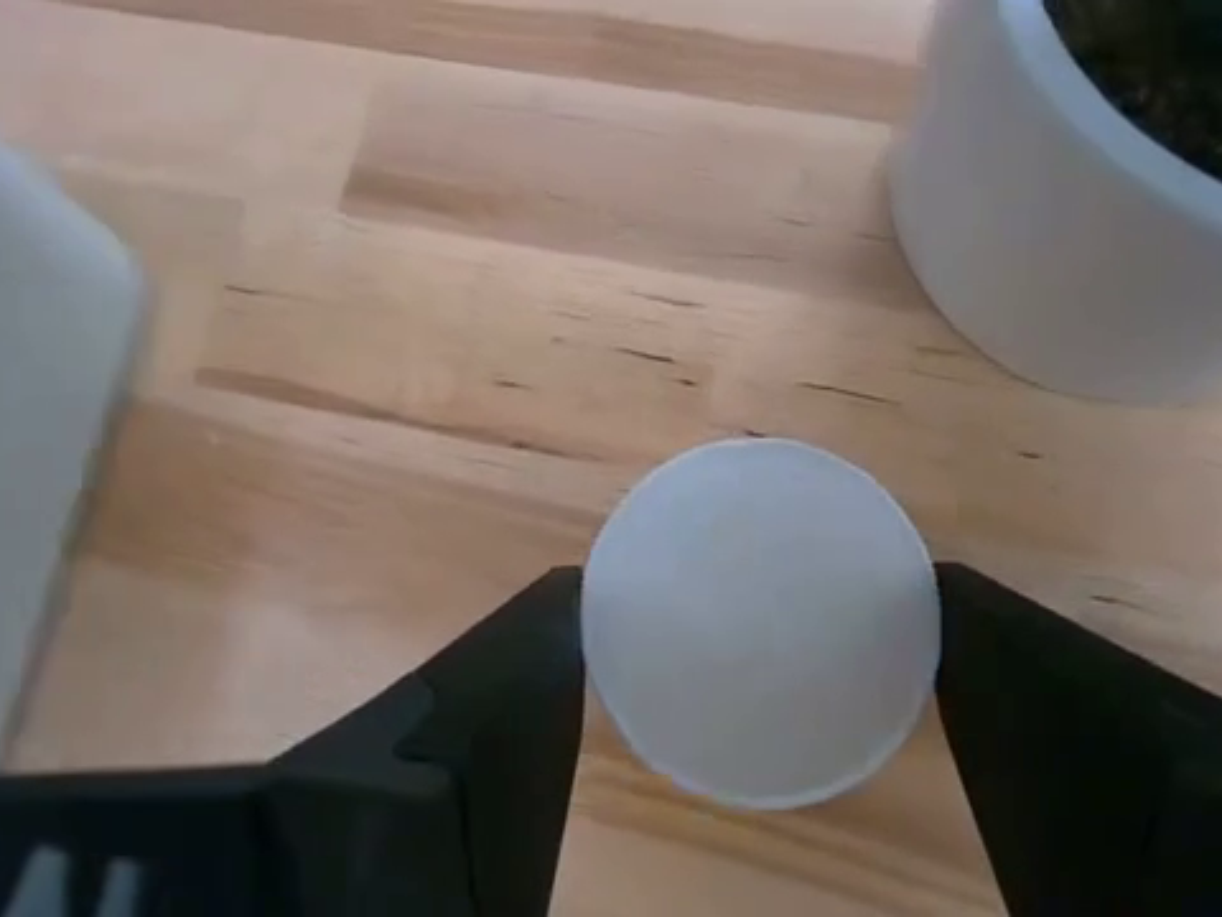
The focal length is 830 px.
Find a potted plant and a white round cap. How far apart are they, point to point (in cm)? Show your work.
Potted plant: pixel (1185, 194), depth ≈ 10.8 cm
White round cap: pixel (759, 589), depth ≈ 10.7 cm
Difference in the image plane ≈ 7.7 cm
Depth difference = 10.8 − 10.7 = 0.1 cm
Straight-line distance = √(difference in the image plane² + depth difference²) = √(7.7² + 0.1²) = 7.7 cm
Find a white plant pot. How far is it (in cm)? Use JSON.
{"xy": [1144, 284], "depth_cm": 12.6}
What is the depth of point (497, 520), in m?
0.177
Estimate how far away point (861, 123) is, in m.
0.188
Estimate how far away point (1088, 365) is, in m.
0.158
